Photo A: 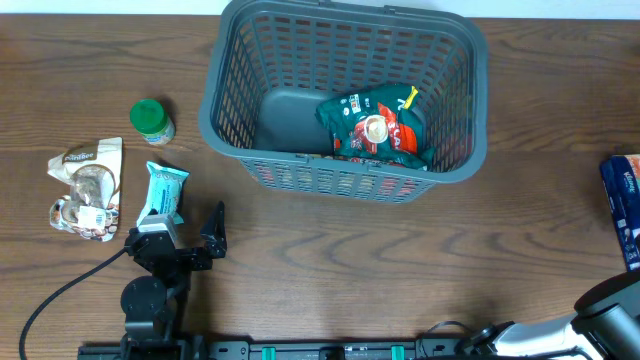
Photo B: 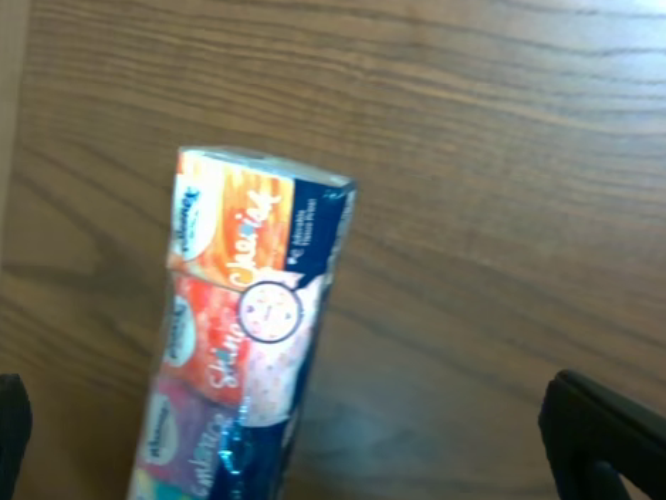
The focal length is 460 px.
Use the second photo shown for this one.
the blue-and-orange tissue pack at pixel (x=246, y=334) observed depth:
19 centimetres
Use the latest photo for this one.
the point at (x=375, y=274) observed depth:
24 centimetres
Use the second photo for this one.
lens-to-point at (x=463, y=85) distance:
21 centimetres
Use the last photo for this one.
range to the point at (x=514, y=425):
24 centimetres
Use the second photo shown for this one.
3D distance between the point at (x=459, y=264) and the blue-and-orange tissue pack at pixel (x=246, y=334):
11 centimetres
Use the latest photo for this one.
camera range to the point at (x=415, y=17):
21 centimetres
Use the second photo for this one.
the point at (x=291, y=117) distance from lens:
23 centimetres
